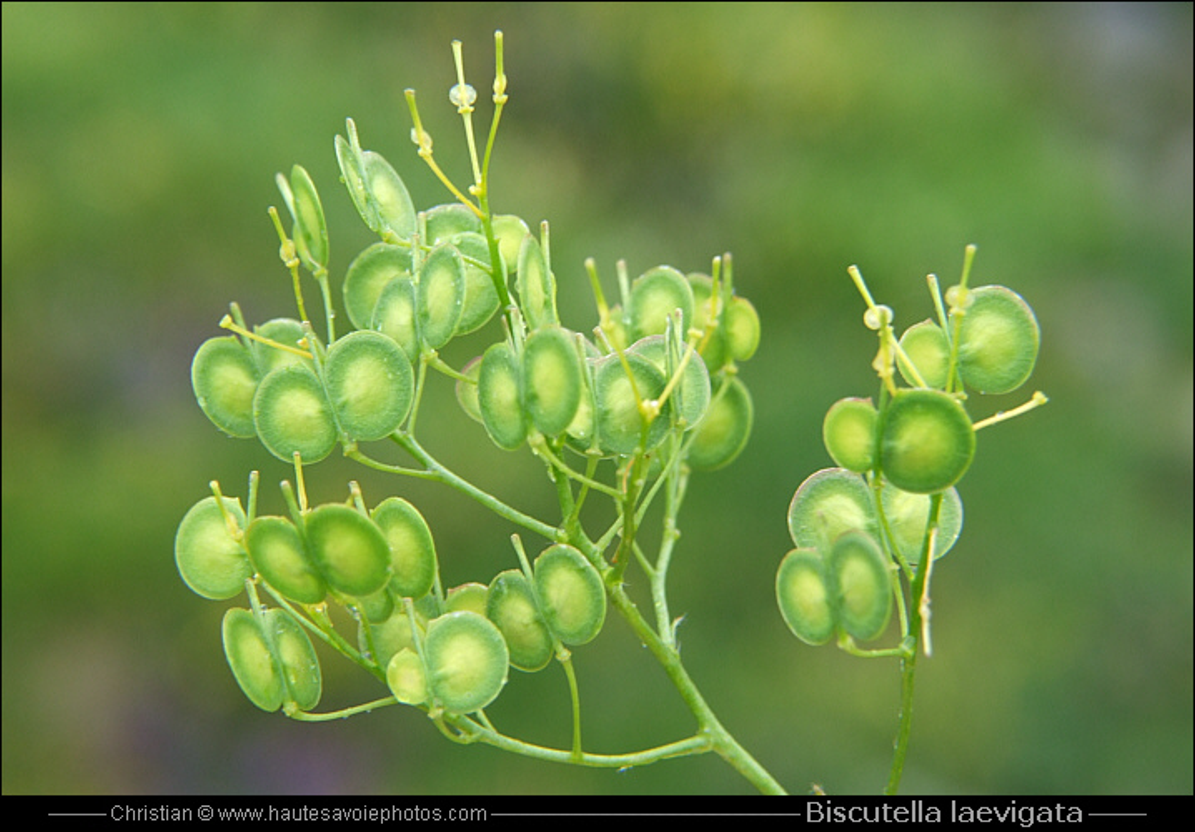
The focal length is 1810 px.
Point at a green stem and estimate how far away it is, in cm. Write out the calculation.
Location: (911, 648)
Edge pixels: (891, 794), (934, 495)
Apparent size = √((934 - 891)² + (794 - 495)²) = 302 px
Real size ≈ 1.7 cm
Distance = focal length × real size / apparent size = 1810 × 1.7 / 302 = 10.2 cm
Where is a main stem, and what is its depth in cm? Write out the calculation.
Location: (694, 698)
Edge pixels: (608, 584), (768, 792)
Apparent size = √((768 - 608)² + (792 - 584)²) = 262 px
Real size ≈ 1.5 cm
Distance = focal length × real size / apparent size = 1810 × 1.5 / 262 = 10.4 cm
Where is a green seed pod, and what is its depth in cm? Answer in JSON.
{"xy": [368, 385], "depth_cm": 10.3}
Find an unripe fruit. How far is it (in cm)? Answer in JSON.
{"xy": [926, 441], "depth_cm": 9.4}
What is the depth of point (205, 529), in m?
0.11
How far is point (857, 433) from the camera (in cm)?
9.8
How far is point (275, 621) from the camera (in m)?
0.11
